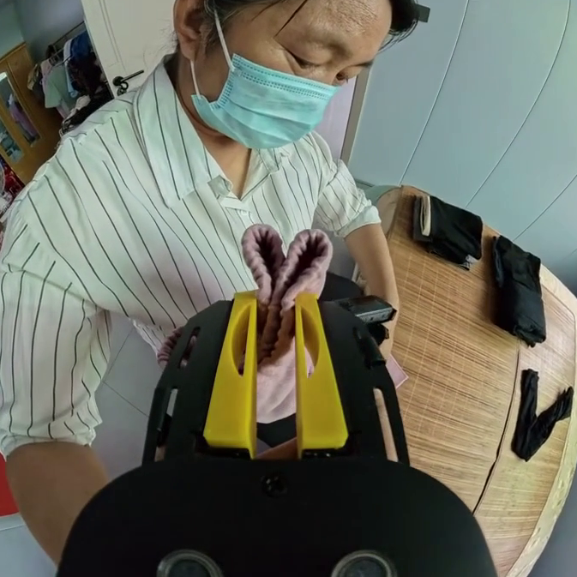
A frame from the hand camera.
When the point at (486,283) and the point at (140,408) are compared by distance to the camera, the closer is the point at (486,283).
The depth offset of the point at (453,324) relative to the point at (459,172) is -52.1 centimeters.
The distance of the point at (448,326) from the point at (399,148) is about 128.1 centimeters.
